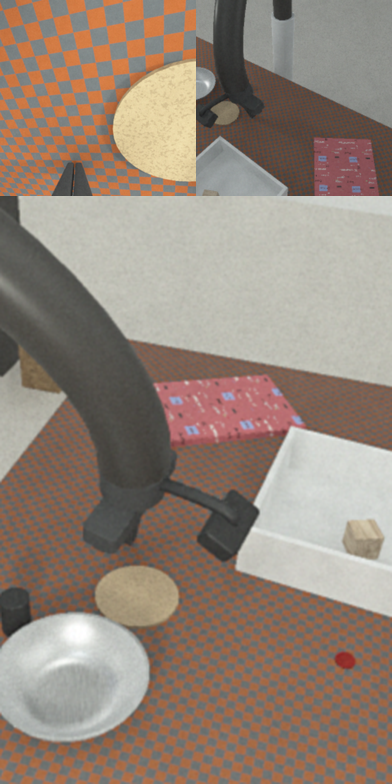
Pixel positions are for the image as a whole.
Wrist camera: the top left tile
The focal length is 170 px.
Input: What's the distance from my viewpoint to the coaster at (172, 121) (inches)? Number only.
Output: 3.9
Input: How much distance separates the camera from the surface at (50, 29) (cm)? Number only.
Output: 8.6
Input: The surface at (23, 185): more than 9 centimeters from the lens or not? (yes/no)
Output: yes
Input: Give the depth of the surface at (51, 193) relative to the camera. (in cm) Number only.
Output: 16.4
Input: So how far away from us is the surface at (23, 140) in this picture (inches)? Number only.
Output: 5.2
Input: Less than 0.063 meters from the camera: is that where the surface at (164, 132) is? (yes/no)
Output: no
